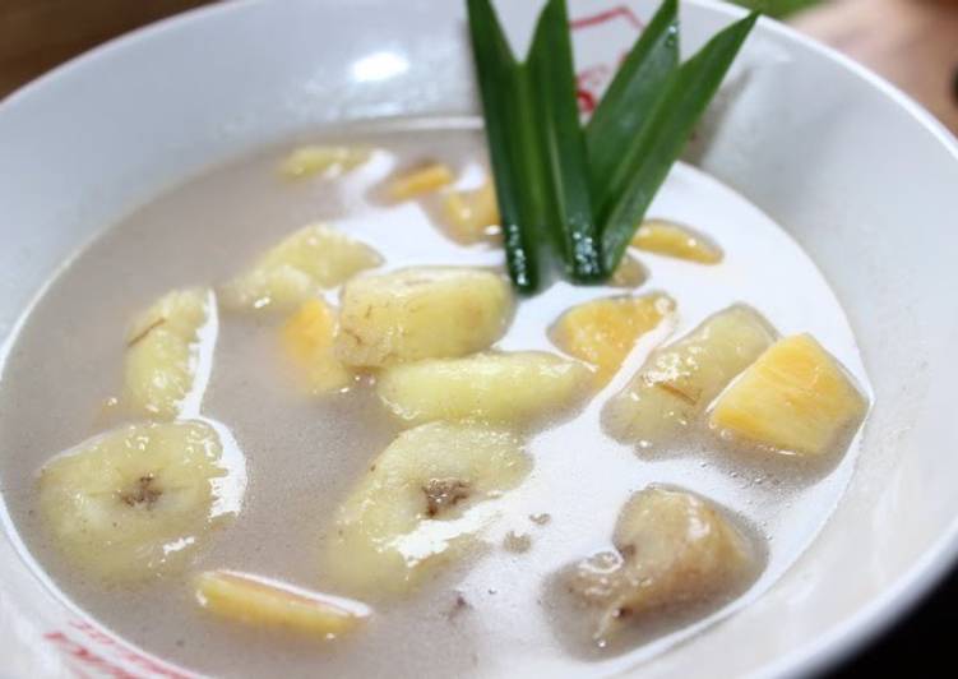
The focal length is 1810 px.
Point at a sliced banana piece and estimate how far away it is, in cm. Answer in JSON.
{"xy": [484, 387], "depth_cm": 31.9}
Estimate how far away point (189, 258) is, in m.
0.37
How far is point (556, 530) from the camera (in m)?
0.30
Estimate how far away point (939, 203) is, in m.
0.32
